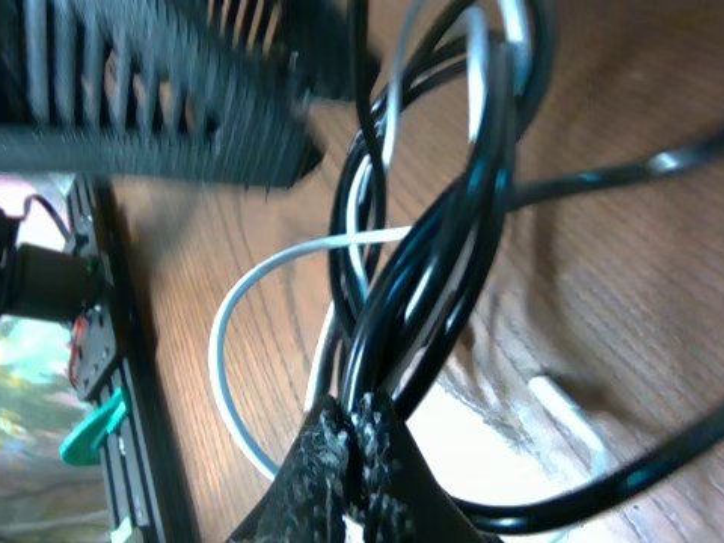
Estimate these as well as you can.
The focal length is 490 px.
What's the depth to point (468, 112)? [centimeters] 23.7 cm
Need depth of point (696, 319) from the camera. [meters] 0.159 m
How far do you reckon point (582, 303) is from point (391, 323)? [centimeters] 10.9 cm
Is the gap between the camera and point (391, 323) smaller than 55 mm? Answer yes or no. no
